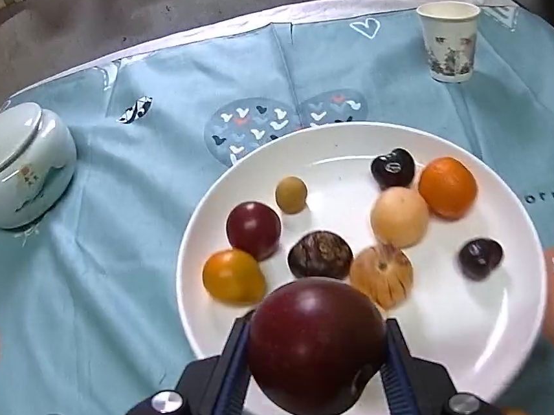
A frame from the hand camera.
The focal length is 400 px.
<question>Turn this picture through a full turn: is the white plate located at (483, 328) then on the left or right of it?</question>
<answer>right</answer>
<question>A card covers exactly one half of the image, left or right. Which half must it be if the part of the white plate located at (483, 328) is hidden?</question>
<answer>right</answer>
